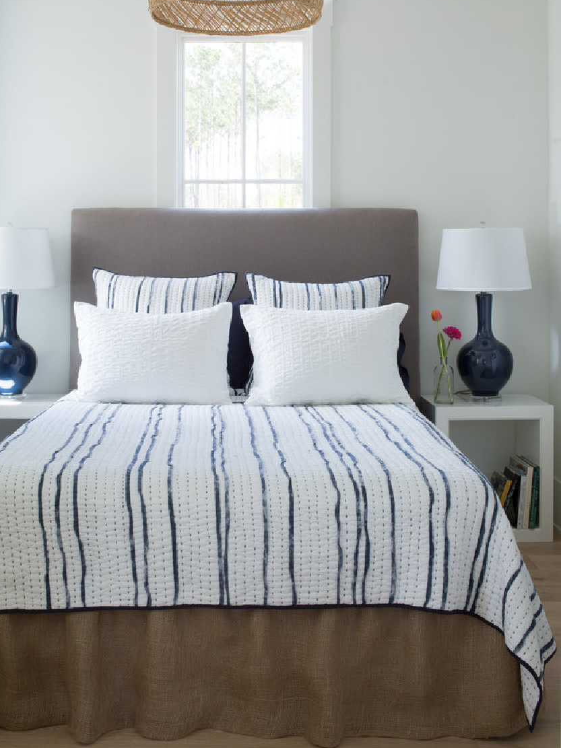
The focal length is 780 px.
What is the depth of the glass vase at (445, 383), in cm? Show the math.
Edges: (443, 363), (444, 402)
True size: about 18.2 cm
Size in the image = sqrt((444 - 443)^2 + (402 - 363)^2) = 39 px
Distance from the camera = focal length * true size / size in the image = 780 * 18.2 / 39 = 364.0 cm
